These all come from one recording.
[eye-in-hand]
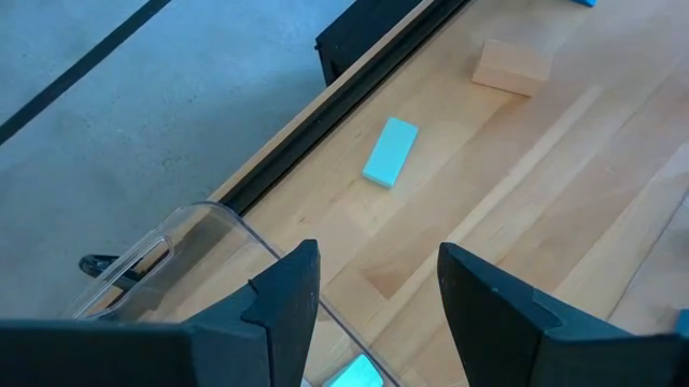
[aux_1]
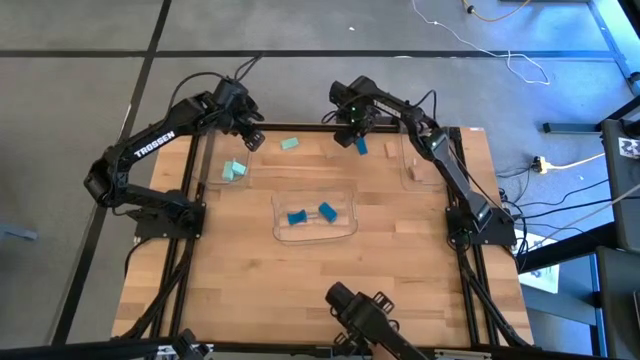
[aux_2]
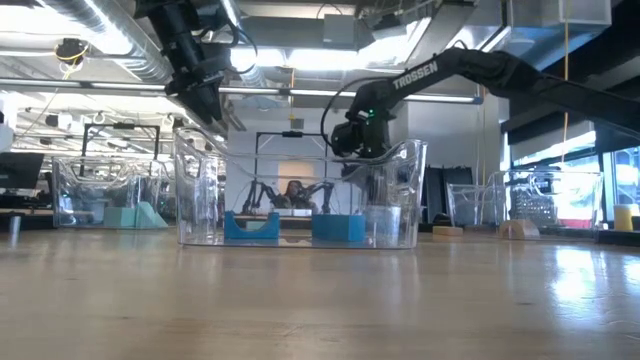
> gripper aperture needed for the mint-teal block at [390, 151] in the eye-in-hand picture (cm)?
Around 3.3 centimeters across.
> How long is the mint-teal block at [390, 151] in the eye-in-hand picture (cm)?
Maybe 6.4 centimeters.
